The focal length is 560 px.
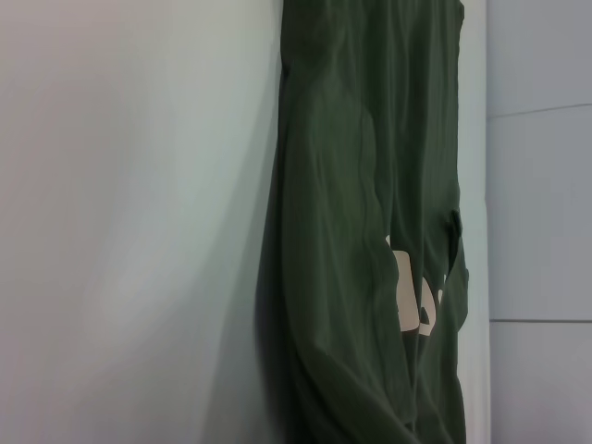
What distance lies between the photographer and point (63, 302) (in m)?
0.133

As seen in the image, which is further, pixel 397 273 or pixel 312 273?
pixel 397 273

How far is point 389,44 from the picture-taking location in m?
0.373

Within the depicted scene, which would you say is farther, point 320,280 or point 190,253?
point 320,280

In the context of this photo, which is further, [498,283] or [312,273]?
[498,283]

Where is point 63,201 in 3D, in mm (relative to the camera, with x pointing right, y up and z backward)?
(-54, 6, -134)

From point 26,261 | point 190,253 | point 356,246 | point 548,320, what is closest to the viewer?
point 26,261

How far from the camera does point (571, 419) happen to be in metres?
0.849

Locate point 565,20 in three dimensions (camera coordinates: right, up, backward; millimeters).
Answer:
(511, 381, -1055)

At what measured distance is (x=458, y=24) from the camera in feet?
2.365

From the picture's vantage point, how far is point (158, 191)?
0.547 ft

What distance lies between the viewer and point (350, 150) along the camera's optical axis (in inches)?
11.87

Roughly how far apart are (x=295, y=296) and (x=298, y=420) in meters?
0.061

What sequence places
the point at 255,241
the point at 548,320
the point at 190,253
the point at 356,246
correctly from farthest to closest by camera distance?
1. the point at 548,320
2. the point at 356,246
3. the point at 255,241
4. the point at 190,253

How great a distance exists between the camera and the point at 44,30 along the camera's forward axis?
0.434 feet

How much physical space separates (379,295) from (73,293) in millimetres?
208

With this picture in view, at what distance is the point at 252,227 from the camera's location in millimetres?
216

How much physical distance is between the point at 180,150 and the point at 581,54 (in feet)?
3.452

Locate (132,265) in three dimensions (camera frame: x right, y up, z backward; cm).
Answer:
(-4.3, -1.1, -15.5)

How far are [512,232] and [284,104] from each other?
824 millimetres

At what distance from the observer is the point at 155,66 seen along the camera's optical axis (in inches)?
6.65

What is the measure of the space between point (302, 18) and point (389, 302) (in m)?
0.161

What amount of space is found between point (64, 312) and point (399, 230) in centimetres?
26.7
